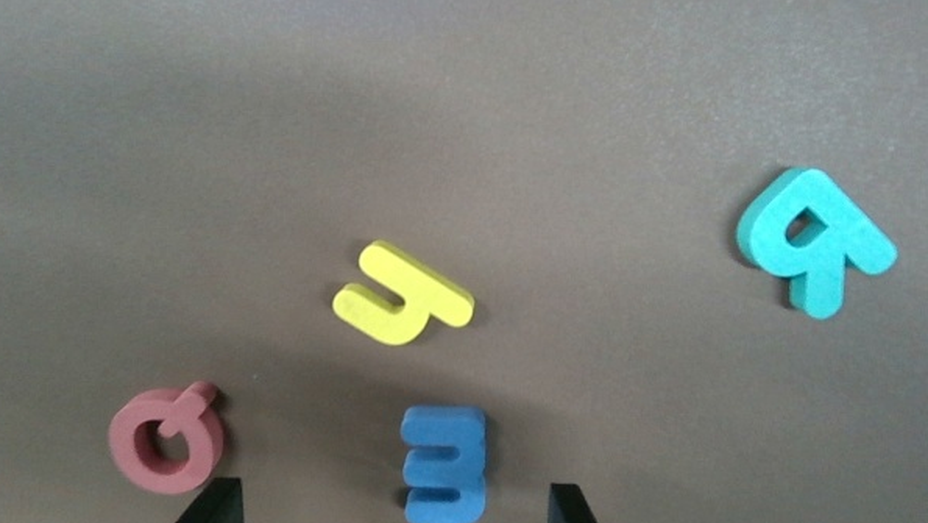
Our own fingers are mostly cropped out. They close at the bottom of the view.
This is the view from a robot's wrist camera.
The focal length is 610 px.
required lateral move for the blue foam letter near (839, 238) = right
